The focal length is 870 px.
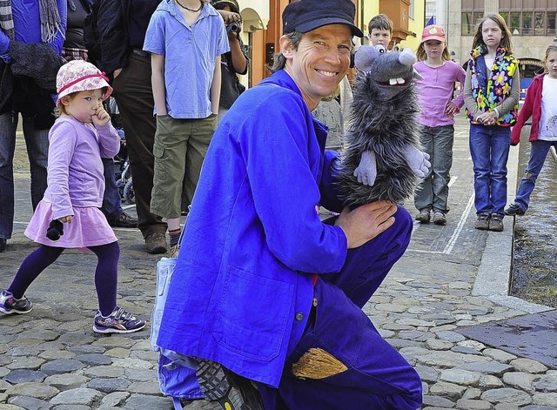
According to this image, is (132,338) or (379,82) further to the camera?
(132,338)

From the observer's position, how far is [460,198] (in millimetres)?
10320

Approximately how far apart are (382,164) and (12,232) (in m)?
4.60

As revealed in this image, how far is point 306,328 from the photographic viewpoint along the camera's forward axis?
116 inches

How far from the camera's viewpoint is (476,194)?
821 centimetres

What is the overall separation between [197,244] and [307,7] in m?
0.92

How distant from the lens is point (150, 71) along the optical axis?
6484 millimetres

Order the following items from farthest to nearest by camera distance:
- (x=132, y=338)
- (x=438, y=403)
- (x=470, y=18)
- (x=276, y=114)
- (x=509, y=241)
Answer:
1. (x=470, y=18)
2. (x=509, y=241)
3. (x=132, y=338)
4. (x=438, y=403)
5. (x=276, y=114)

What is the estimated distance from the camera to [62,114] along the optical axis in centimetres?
459

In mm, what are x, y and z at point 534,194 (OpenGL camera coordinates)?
(3414, 139, -11555)

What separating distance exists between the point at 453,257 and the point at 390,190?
3.67 m

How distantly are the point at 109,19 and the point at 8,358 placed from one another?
3.24m

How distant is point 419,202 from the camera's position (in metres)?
8.38

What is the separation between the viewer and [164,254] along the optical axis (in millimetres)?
6414

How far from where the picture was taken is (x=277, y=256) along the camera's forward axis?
2857 millimetres

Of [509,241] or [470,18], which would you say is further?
[470,18]

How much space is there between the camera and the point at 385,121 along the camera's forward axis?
3129 mm

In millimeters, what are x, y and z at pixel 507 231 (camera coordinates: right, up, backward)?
(2092, -246, -7914)

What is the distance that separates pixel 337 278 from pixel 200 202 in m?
0.64

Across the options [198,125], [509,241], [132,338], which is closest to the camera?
[132,338]

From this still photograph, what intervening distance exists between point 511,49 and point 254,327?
6.22 metres

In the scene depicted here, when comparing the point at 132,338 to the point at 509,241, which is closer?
the point at 132,338

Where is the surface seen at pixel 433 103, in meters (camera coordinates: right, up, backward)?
(1.49, 0.98, -8.34)
